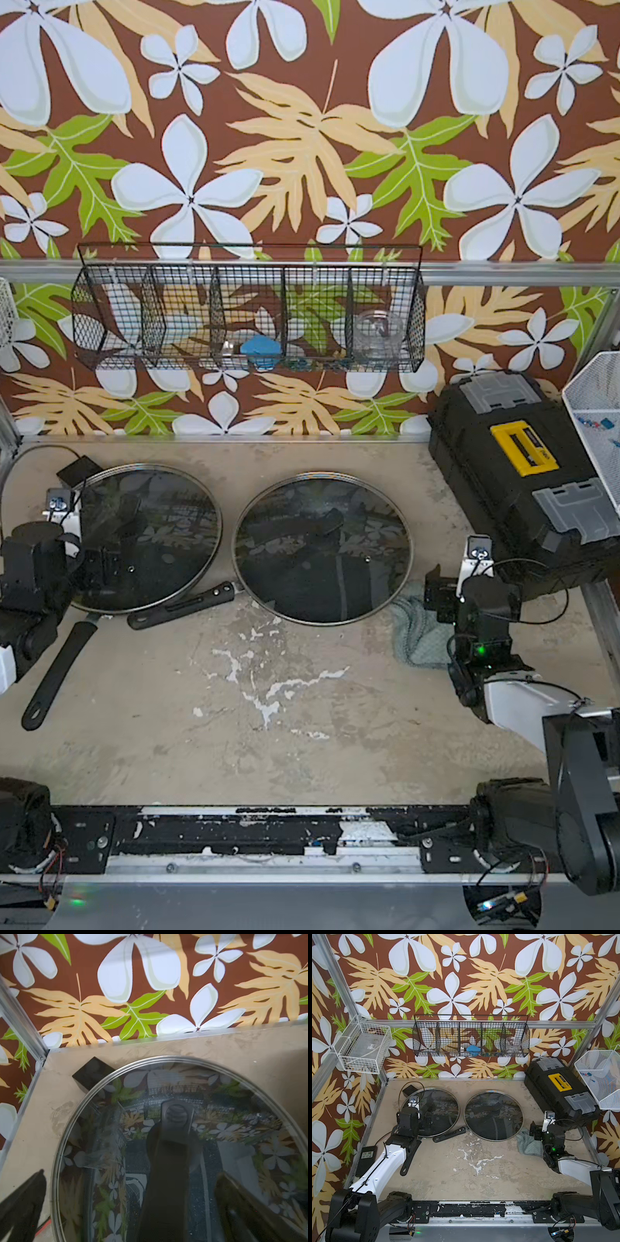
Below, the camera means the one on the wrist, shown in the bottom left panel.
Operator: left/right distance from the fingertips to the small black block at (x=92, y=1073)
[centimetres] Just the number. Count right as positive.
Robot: -8.6
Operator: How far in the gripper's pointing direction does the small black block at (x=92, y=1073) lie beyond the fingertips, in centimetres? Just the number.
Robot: 28.1
